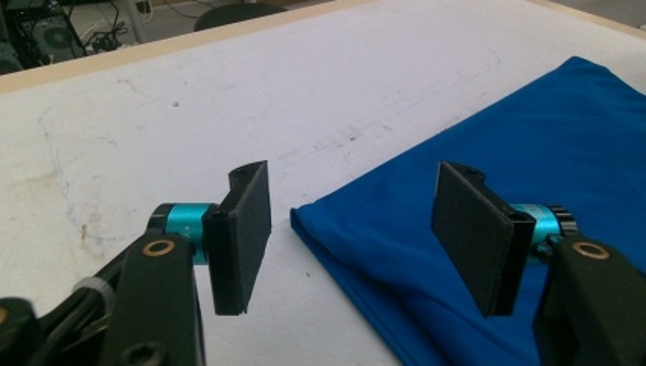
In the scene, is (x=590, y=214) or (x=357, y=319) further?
(x=590, y=214)

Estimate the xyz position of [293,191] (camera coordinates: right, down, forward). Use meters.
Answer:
(-0.018, 0.006, 0.211)

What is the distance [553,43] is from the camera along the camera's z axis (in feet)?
1.37

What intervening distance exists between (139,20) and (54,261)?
1.72 metres

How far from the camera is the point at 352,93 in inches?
11.78

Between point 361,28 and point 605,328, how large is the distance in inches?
16.66

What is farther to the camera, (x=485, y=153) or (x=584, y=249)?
(x=485, y=153)

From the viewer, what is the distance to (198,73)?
0.31 metres

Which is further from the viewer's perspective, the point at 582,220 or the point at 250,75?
the point at 250,75

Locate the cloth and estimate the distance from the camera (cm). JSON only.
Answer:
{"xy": [534, 144], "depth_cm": 25.0}

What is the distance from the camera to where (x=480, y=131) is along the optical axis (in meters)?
0.26

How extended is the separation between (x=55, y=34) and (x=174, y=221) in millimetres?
1666

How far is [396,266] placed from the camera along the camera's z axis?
16.8 centimetres

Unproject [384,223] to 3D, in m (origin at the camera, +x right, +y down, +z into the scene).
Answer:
(0.036, 0.024, 0.189)

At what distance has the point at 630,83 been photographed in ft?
1.14

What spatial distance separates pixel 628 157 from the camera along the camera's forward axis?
9.64 inches

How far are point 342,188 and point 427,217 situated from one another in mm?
55

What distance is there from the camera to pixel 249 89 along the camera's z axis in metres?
0.30
